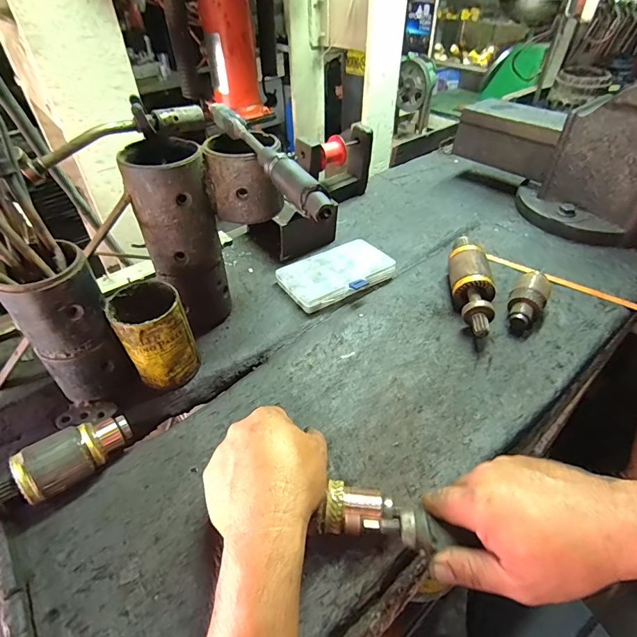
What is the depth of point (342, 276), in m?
0.610
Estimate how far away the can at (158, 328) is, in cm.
46.5
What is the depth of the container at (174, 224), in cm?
50.2
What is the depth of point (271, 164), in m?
0.390
